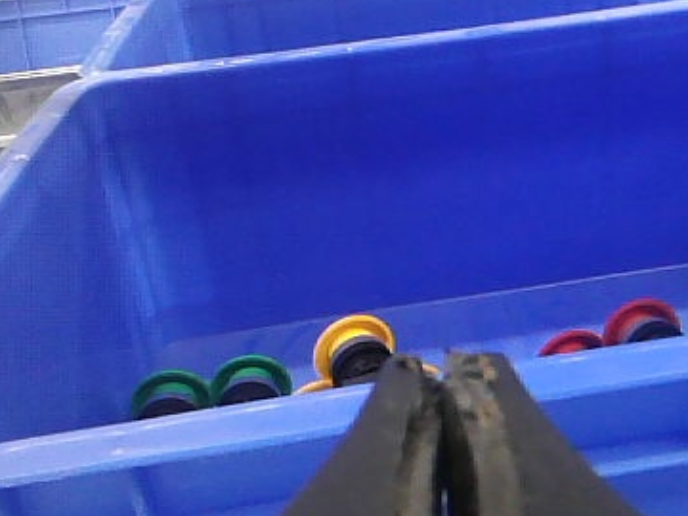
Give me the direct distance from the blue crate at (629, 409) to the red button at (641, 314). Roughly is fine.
The blue crate at (629, 409) and the red button at (641, 314) sit about 22 centimetres from each other.
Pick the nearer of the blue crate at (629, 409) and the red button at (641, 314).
The nearer to the camera, of the blue crate at (629, 409) and the red button at (641, 314), is the blue crate.
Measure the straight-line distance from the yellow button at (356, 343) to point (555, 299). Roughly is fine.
A string stretched from the yellow button at (356, 343) to point (555, 299) would measure 17 centimetres.
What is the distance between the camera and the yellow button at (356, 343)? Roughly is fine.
The camera sees the yellow button at (356, 343) at a depth of 42 centimetres.
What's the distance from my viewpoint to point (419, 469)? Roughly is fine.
Point (419, 469) appears at a camera distance of 9 centimetres.
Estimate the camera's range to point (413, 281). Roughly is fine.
Point (413, 281) lies at roughly 55 centimetres from the camera.
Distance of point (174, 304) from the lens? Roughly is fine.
In camera coordinates, point (174, 304) has a depth of 55 centimetres.
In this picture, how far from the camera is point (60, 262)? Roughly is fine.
Point (60, 262) appears at a camera distance of 41 centimetres.
